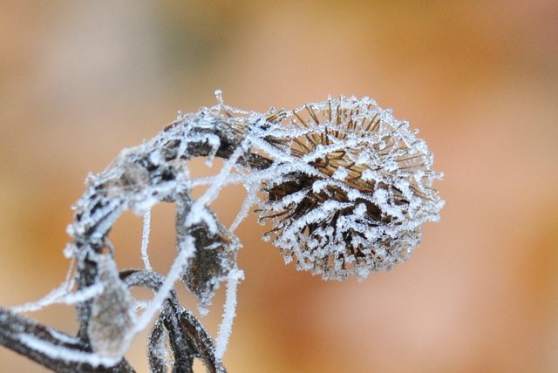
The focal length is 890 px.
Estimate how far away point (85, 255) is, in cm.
10.2
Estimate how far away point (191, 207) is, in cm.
10.5
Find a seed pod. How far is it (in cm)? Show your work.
Position in the image: (349, 190)
Edges: (331, 277), (366, 98)
Size in pixels = √((366 - 331)² + (277 - 98)²) = 182 px
Actual size ≈ 2.4 cm
Depth = focal length × actual size / size in pixels = 890 × 2.4 / 182 = 11.7 cm
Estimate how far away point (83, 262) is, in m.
0.102
